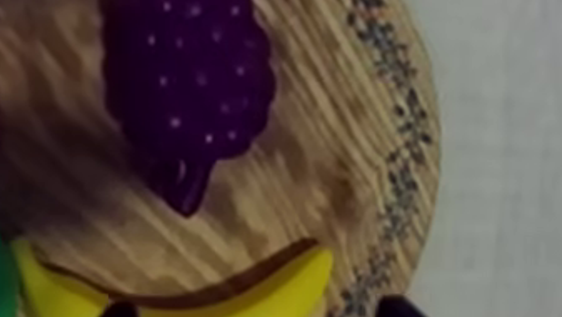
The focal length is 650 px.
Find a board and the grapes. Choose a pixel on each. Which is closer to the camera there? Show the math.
Board: at (389, 186), depth ≈ 33.4 cm
Grapes: at (182, 42), depth ≈ 25.4 cm
Comparison: 25.4 < 33.4
Closer to the camera: grapes
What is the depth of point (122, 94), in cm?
27.2
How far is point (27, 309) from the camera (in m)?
0.283
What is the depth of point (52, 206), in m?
0.296
